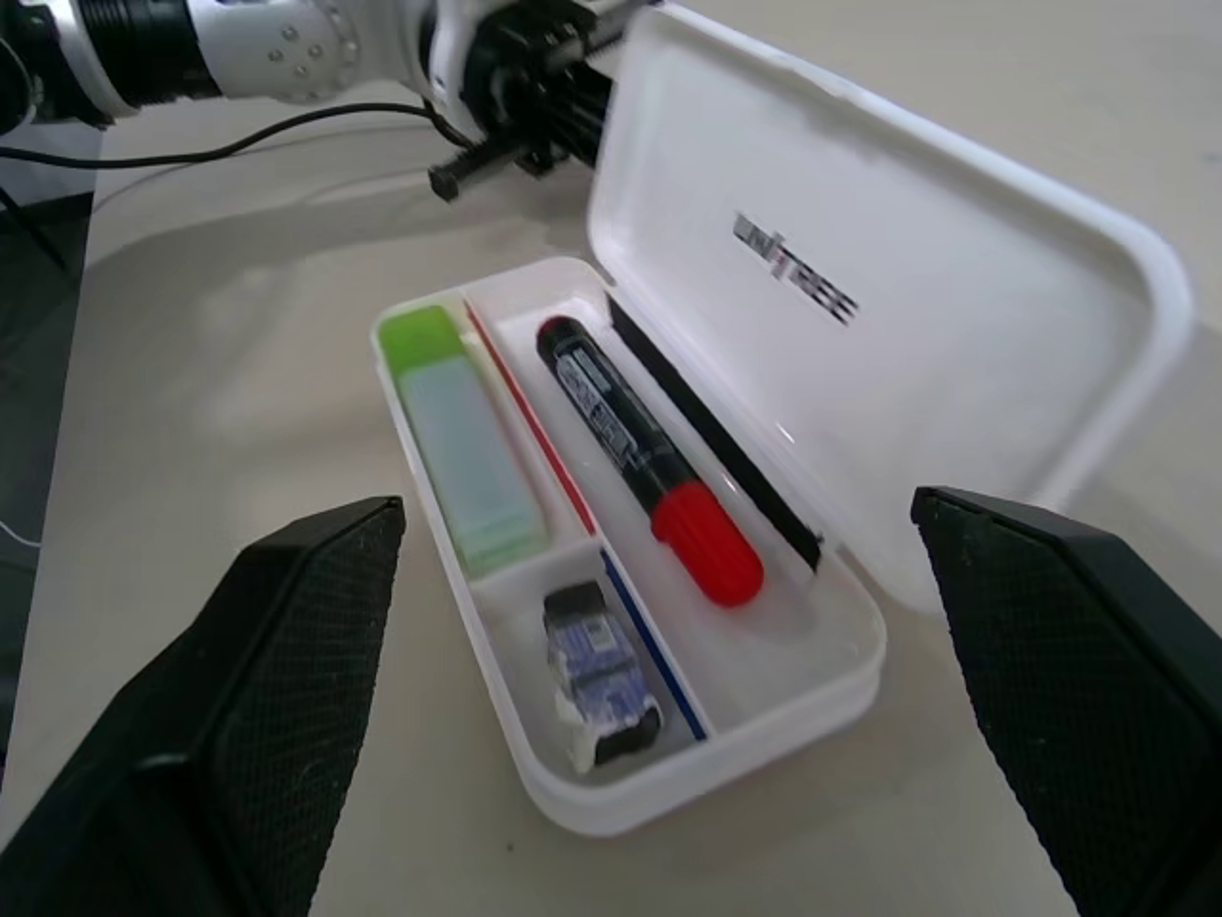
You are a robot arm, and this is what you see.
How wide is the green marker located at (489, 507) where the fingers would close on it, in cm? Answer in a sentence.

A grasp on the green marker located at (489, 507) requires a jaw opening of about 2.7 cm.

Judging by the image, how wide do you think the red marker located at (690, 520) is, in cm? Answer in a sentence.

The red marker located at (690, 520) has a width of 1.9 cm.

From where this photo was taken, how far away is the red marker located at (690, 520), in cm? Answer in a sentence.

Looking through the camera, the red marker located at (690, 520) is about 21.6 cm away.

